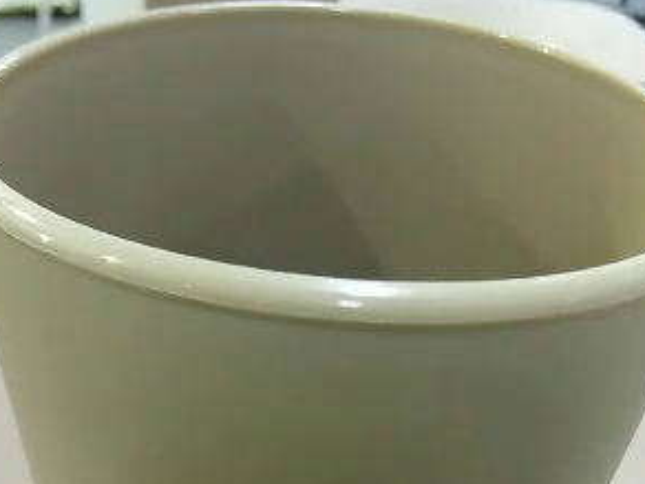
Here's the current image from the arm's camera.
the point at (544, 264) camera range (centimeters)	10.8
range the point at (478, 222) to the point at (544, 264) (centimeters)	1.2
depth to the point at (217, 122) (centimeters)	11.4
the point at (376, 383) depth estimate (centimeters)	5.8
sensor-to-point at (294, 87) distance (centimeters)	11.6
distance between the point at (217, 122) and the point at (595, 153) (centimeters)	5.2
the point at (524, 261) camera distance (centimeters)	11.0
